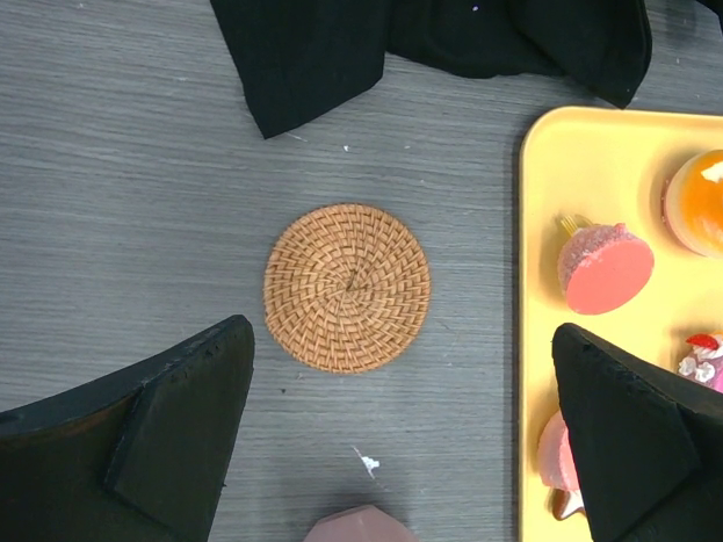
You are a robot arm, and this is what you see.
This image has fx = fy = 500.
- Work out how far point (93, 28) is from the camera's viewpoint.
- 28.3 cm
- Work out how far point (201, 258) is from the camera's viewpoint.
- 29.0 cm
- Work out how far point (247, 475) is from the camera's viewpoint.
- 29.4 cm
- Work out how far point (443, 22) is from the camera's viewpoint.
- 28.1 cm
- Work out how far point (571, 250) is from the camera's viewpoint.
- 27.7 cm
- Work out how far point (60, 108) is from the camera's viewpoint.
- 28.2 cm
